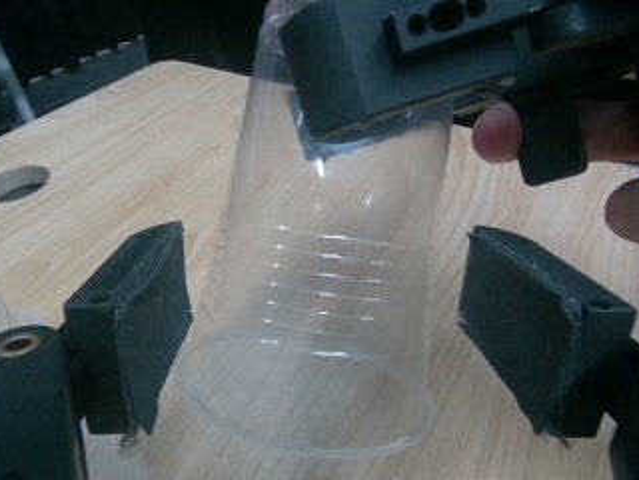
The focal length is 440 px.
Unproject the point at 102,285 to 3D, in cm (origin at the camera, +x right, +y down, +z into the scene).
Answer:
(-4.4, 0.9, 8.5)

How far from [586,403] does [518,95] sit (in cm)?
7.3

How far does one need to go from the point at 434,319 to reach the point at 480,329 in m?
0.120

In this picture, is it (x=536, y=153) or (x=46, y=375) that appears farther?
(x=536, y=153)

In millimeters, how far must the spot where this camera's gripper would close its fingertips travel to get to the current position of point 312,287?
33

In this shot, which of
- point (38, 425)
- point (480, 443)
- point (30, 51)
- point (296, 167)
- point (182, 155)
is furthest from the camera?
point (30, 51)

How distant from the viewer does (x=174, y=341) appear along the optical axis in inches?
4.22

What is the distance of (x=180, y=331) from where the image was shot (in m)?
0.112

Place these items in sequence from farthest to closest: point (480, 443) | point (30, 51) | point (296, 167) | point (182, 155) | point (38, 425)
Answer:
1. point (30, 51)
2. point (182, 155)
3. point (480, 443)
4. point (296, 167)
5. point (38, 425)

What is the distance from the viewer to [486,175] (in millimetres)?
331

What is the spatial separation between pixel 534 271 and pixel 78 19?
2.484 meters

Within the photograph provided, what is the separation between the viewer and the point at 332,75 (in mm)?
66

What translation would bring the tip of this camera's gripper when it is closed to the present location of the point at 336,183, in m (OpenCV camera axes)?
(0.002, -0.018, -0.036)

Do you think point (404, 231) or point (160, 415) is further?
point (160, 415)

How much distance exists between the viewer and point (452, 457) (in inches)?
7.14

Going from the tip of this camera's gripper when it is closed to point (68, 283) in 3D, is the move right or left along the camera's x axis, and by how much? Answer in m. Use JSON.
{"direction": "left", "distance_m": 0.151}

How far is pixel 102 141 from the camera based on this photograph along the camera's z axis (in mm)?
370

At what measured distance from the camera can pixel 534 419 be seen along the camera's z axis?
9.5 cm

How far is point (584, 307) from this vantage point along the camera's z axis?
0.279 ft

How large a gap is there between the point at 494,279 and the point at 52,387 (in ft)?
0.319

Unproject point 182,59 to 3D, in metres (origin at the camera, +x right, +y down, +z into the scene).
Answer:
(-0.459, -0.605, 1.414)

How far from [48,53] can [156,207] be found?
7.103 ft

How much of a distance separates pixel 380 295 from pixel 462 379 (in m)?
0.148

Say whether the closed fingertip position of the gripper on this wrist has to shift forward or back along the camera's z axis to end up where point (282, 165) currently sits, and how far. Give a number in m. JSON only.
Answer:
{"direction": "back", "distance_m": 0.033}

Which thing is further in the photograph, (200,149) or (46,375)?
(200,149)

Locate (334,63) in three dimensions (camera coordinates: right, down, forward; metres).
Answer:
(0.002, -0.026, 0.065)

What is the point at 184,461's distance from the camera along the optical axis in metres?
0.177
